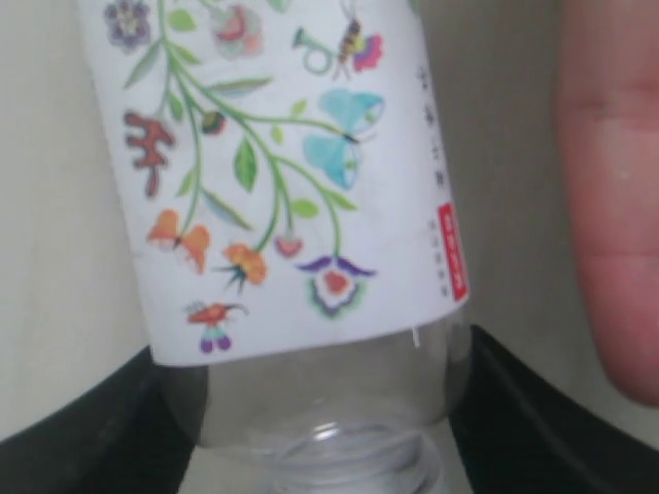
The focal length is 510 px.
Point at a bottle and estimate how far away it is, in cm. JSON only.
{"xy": [271, 126], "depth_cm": 7.8}
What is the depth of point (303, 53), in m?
0.077
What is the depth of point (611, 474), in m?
0.063
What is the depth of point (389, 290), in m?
0.081
